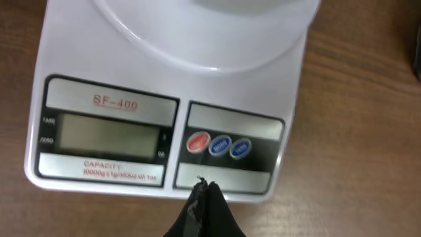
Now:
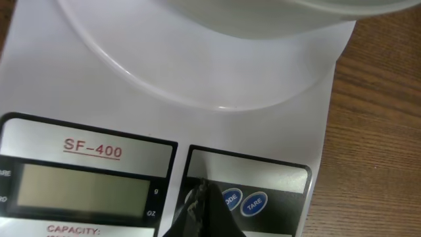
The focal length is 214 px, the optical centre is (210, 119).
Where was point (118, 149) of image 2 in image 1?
[134, 103]
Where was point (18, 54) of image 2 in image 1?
[55, 28]
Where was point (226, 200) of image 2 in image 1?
[218, 145]
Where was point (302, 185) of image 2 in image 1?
[278, 134]
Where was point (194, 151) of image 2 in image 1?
[192, 105]
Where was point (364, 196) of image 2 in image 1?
[331, 148]
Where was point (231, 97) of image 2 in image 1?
[221, 61]
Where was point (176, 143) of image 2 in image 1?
[179, 99]
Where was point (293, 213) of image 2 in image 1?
[272, 156]
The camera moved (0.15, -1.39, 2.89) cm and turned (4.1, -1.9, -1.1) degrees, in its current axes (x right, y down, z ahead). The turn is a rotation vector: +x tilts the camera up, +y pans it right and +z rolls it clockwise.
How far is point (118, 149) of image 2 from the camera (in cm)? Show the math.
Match in image 1: (134, 103)
Lens distortion: small
Without the rotation = (134, 103) rotated by (-4.1, 1.9, 1.1) degrees = (142, 117)
Parallax in y = 117 − 149 = -32 px
Pixels from centre = 117 − 119 = -2 px
Depth = (focal length × move down − pixels from centre × move ahead) ÷ parallax = (214 × (-1.39) − (-2) × 2.89) ÷ (-32) = (-297.46 − (-5.78)) ÷ (-32) = -291.68 ÷ (-32) = 9.1 cm
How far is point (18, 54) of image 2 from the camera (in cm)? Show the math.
Match in image 1: (55, 28)
Lens distortion: small
Without the rotation = (55, 28) rotated by (-4.1, 1.9, 1.1) degrees = (71, 45)
Parallax in x = 71 − 18 = 53 px
Pixels from centre = 71 − 210 = -139 px
Depth = (focal length × move right − pixels from centre × move ahead) ÷ parallax = (214 × 0.15 − (-139) × 2.89) ÷ 53 = (32.1 − (-401.71)) ÷ 53 = 433.81 ÷ 53 = 8.2 cm
